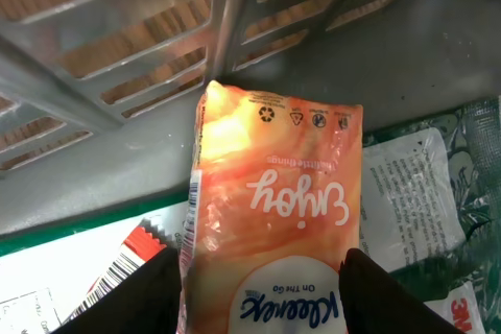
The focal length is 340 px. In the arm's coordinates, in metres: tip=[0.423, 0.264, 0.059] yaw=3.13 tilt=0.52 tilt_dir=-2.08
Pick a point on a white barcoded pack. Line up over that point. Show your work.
White barcoded pack: pixel (15, 287)
Where the gripper would land: (253, 266)
Error right in the image ≈ -0.069 m
Error up in the image ≈ -0.011 m
Image right, in the arm's axes = (cos(yaw), sin(yaw)) = (cos(3.13), sin(3.13)) = (-1.000, 0.012)
Image up, in the arm's axes = (-sin(yaw), cos(yaw)) = (-0.012, -1.000)
Move = error right × image right + error up × image up = -0.069 × (-1.000, 0.012) + (-0.011) × (-0.012, -1.000) = (0.069, 0.010) m
New position = tip + move = (0.423, 0.264) + (0.069, 0.010) = (0.492, 0.274) m
Distance to move = √(0.069² + 0.010²) = 0.070 m
Already lined up (within 0.02 m)? 0.070 ≥ 0.02, so no
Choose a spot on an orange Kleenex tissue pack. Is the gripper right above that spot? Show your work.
Orange Kleenex tissue pack: pixel (271, 198)
Where the gripper would land: (253, 266)
Error right in the image ≈ 0.004 m
Error up in the image ≈ 0.020 m
Image right, in the arm's axes = (cos(yaw), sin(yaw)) = (cos(3.13), sin(3.13)) = (-1.000, 0.012)
Image up, in the arm's axes = (-sin(yaw), cos(yaw)) = (-0.012, -1.000)
Move = error right × image right + error up × image up = 0.004 × (-1.000, 0.012) + 0.020 × (-0.012, -1.000) = (-0.004, -0.020) m
New position = tip + move = (0.423, 0.264) + (-0.004, -0.020) = (0.419, 0.244) m
Distance to move = √((-0.004)² + (-0.020)²) = 0.02040 m
Lined up (within 0.02 m)? 0.02040 ≥ 0.02, so no
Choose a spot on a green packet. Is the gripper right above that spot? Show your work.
Green packet: pixel (491, 209)
Where the gripper would land: (253, 266)
Error right in the image ≈ 0.118 m
Error up in the image ≈ 0.007 m
Image right, in the arm's axes = (cos(yaw), sin(yaw)) = (cos(3.13), sin(3.13)) = (-1.000, 0.012)
Image up, in the arm's axes = (-sin(yaw), cos(yaw)) = (-0.012, -1.000)
Move = error right × image right + error up × image up = 0.118 × (-1.000, 0.012) + 0.007 × (-0.012, -1.000) = (-0.118, -0.006) m
New position = tip + move = (0.423, 0.264) + (-0.118, -0.006) = (0.305, 0.258) m
Distance to move = √((-0.118)² + (-0.006)²) = 0.118 m
Lined up (within 0.02 m)? 0.118 ≥ 0.02, so no
